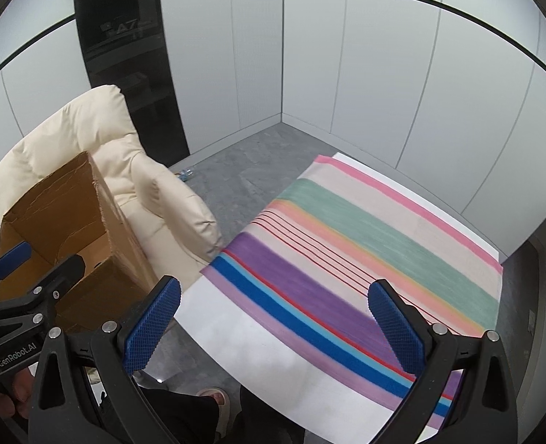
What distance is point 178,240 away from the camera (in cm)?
45.1

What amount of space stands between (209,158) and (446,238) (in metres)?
1.282

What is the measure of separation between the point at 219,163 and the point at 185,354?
103.4 centimetres

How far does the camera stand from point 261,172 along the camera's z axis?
122.4 cm

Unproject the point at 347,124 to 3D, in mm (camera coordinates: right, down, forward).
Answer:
(444, -575, 1201)

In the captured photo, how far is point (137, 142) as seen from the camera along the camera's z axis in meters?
0.492

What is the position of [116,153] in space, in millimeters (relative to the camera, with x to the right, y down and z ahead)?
(-411, -176, 466)

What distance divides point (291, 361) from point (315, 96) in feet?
4.563

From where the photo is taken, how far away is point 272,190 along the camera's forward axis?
3.755 ft

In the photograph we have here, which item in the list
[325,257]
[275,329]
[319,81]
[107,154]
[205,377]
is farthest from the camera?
[319,81]

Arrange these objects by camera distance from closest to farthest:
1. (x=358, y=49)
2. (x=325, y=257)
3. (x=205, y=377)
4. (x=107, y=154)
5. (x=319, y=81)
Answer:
(x=325, y=257) < (x=107, y=154) < (x=205, y=377) < (x=358, y=49) < (x=319, y=81)

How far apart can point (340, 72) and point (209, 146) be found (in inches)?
34.94

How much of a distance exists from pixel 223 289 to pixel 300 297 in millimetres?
124

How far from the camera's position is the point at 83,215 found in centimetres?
38.6

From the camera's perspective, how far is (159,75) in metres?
0.779

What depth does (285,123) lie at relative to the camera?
1.571 meters

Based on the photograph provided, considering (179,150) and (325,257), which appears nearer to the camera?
(325,257)

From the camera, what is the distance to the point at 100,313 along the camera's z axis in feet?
0.693

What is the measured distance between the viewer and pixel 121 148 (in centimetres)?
46.8

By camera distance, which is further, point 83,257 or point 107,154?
point 107,154

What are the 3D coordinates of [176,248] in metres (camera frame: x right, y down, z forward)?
(-0.207, 0.058, 0.449)

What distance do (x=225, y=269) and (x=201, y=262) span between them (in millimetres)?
88

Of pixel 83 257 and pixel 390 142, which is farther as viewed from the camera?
pixel 390 142
